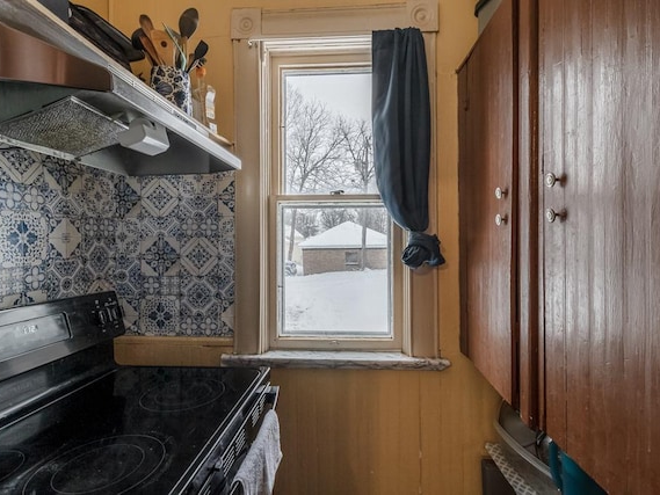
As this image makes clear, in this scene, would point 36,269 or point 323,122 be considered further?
point 323,122

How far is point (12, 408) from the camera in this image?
0.92 metres

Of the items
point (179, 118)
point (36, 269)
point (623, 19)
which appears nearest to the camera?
point (623, 19)

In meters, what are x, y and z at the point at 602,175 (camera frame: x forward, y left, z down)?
(0.64, -0.47, -0.12)

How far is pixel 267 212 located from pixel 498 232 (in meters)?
0.90

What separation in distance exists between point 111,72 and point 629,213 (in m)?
0.94

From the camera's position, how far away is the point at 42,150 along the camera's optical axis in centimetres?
101

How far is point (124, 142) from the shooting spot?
903 mm

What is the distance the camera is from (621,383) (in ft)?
1.97

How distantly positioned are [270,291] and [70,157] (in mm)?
839

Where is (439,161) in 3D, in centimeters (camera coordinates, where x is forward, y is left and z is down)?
(146, -43, -34)

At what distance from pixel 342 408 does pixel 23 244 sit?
124 cm

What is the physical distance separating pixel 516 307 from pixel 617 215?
426 mm

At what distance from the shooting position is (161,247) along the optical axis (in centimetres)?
150

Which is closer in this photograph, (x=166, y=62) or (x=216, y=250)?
(x=166, y=62)

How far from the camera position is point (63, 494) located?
0.64 meters

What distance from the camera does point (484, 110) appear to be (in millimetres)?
1191

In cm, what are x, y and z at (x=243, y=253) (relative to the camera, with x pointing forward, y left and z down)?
(148, 35, 2)

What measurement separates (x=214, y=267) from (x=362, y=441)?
35.9 inches

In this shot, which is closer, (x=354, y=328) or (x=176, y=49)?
(x=176, y=49)

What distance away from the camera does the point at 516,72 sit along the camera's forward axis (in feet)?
3.18

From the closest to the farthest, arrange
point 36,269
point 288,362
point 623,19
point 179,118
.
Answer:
point 623,19 → point 179,118 → point 36,269 → point 288,362

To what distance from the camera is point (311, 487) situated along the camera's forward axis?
1.48m
